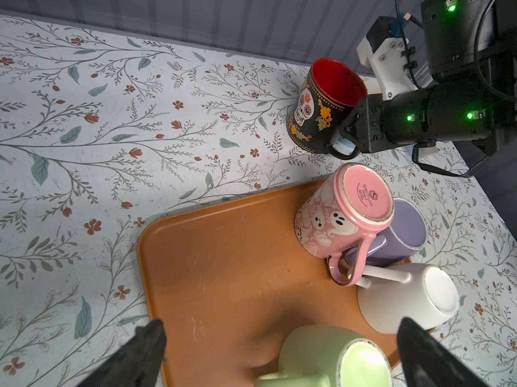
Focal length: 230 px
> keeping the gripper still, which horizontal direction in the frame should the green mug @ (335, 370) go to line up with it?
left
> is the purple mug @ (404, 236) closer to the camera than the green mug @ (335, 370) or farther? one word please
farther
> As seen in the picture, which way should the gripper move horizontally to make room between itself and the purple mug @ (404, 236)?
left
